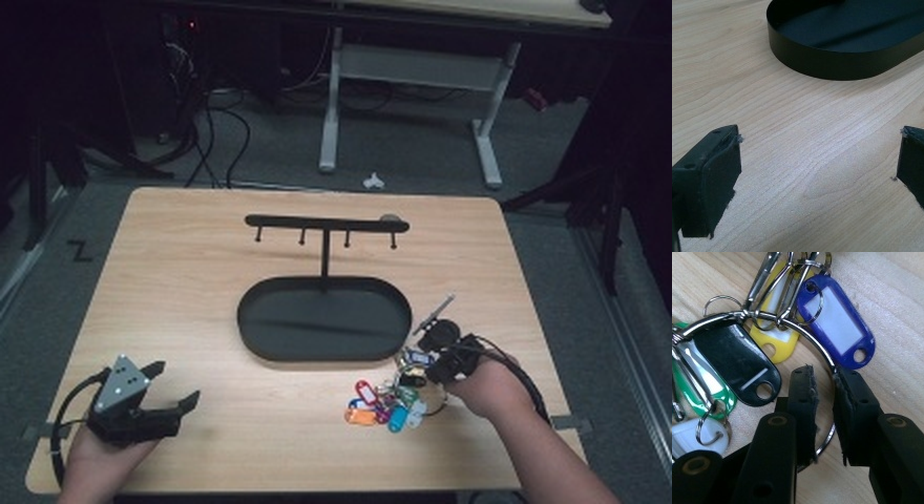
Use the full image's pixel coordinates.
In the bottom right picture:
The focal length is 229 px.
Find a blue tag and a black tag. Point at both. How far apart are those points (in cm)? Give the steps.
Blue tag: pixel (835, 319), depth: about 10.4 cm
Black tag: pixel (735, 364), depth: about 9.8 cm
Offset across the image: about 4.8 cm
Depth offset = 10.4 - 9.8 = 0.6 cm
Distance = sqrt(offset across the image^2 + depth offset^2) = sqrt(4.8^2 + 0.6^2) = 4.8 cm
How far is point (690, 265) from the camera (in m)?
0.101
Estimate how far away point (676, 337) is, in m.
0.095
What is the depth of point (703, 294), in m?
0.103
